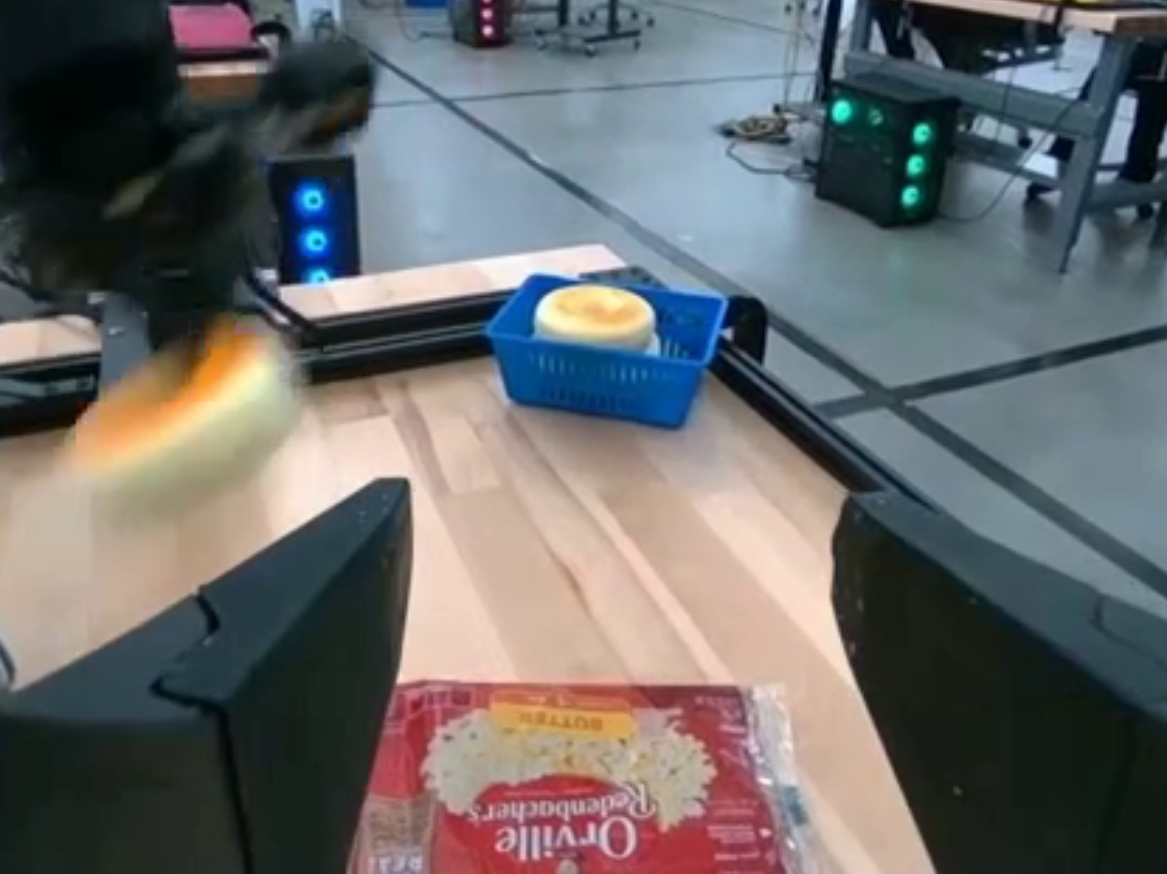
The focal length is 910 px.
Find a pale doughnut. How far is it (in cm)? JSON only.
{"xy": [589, 313], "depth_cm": 63.0}
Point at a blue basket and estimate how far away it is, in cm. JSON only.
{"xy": [569, 377], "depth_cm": 62.7}
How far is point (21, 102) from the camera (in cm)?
26.8
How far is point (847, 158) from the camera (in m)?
3.552
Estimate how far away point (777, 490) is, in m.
0.563
